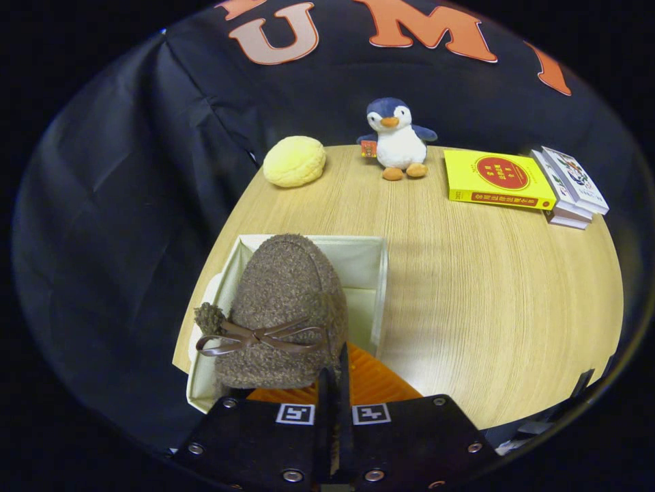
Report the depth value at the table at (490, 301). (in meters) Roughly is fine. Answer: roughly 0.29 meters
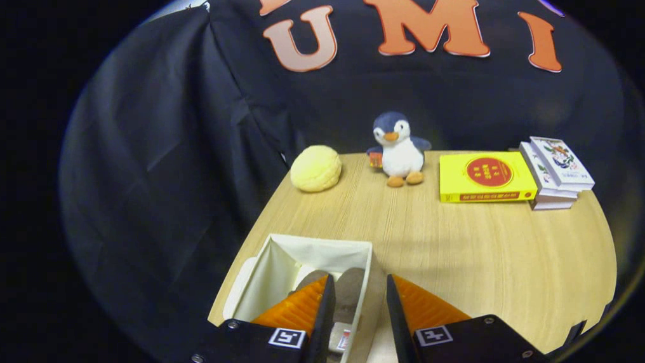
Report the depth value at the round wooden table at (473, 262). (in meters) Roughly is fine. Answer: roughly 0.31 meters
